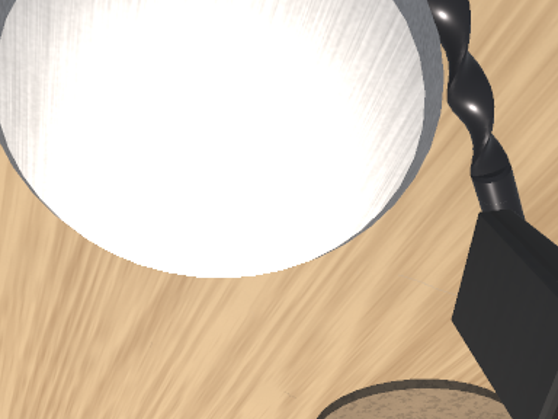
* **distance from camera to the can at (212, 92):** 9 cm
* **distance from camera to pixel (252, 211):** 11 cm
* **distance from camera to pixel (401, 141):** 10 cm
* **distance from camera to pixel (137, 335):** 19 cm
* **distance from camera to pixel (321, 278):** 17 cm
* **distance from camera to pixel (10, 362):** 21 cm
